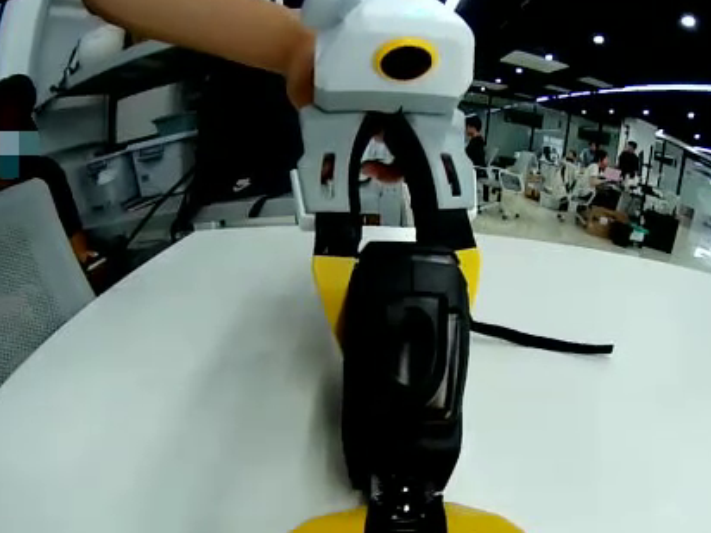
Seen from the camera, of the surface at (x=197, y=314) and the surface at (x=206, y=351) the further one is the surface at (x=197, y=314).
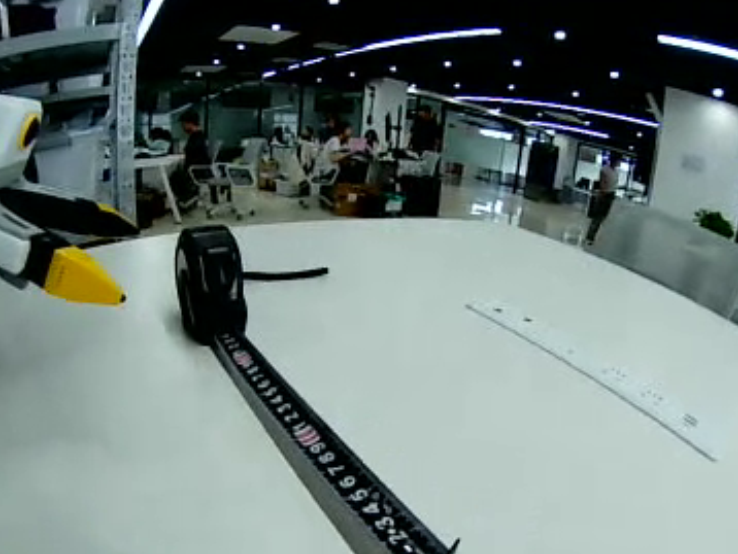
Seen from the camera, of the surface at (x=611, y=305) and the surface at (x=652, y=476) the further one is the surface at (x=611, y=305).
